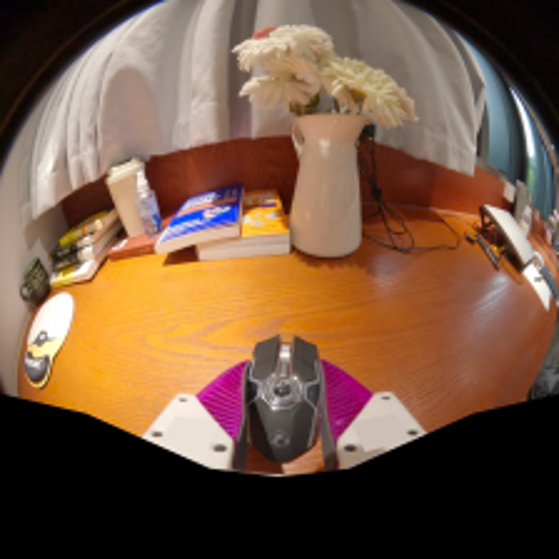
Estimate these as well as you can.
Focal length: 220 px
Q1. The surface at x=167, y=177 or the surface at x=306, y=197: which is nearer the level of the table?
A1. the surface at x=306, y=197

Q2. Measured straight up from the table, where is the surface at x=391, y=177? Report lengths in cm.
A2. 8.2 centimetres

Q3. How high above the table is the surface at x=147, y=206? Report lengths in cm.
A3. 9.3 centimetres

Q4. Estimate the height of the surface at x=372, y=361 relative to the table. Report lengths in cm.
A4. 0.0 centimetres

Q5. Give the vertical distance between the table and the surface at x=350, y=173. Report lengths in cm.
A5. 13.2 centimetres

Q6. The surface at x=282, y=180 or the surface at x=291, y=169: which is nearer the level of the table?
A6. the surface at x=282, y=180

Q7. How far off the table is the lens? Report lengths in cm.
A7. 20.1 centimetres

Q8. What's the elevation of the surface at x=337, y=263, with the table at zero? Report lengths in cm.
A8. 0.0 centimetres

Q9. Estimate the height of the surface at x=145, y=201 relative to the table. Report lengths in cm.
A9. 10.3 centimetres

